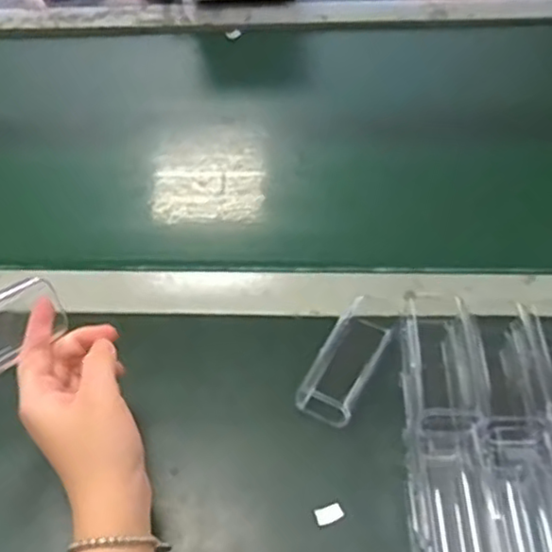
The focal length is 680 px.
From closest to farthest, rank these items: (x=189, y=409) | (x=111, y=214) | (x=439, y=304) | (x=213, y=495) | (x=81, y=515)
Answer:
(x=81, y=515) < (x=213, y=495) < (x=189, y=409) < (x=439, y=304) < (x=111, y=214)

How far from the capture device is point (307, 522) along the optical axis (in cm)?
41.9

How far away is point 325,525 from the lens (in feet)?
1.372

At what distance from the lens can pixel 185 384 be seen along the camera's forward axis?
48.8 cm

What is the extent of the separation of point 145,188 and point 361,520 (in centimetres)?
41.4

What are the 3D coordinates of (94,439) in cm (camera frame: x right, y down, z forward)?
(-10.2, 9.1, 36.4)

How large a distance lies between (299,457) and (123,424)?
133 mm

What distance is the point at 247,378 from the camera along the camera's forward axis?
0.493 metres

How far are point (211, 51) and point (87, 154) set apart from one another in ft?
0.650

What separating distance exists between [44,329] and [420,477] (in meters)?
0.257

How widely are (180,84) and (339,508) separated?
538 mm

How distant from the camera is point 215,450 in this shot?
45.5 cm

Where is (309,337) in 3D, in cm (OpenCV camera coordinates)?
(2.5, 4.9, 52.0)

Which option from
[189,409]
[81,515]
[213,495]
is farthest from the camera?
[189,409]

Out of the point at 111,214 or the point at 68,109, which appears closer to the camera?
the point at 111,214

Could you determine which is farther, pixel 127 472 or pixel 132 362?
pixel 132 362

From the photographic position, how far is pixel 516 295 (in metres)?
0.559

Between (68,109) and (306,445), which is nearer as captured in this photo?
(306,445)

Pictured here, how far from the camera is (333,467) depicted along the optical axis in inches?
17.59

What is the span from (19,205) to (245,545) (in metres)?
0.463

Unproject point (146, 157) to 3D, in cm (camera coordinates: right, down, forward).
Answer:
(-13.9, -12.2, 74.5)

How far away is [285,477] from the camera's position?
1.446ft

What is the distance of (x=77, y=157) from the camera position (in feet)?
2.450
